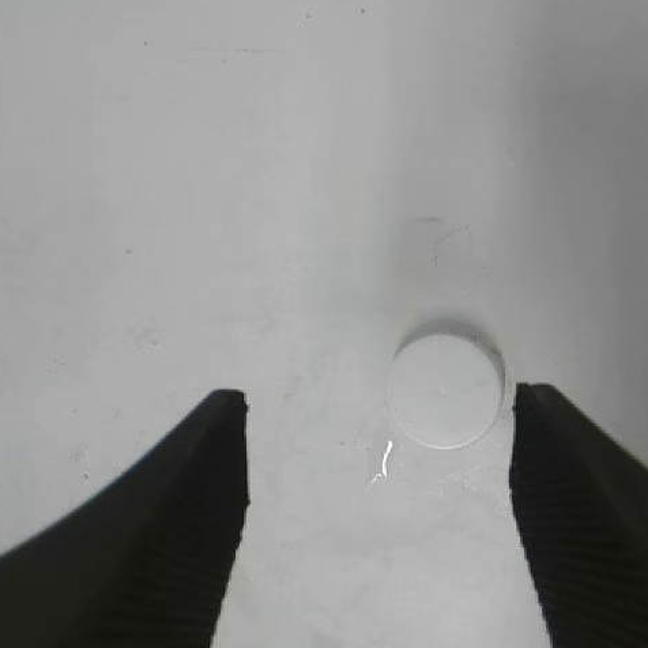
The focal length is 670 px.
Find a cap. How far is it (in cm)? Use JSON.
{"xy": [448, 390], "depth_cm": 22.3}
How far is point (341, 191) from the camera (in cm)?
23.8
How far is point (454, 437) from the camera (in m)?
0.225
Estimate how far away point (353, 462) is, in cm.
23.7
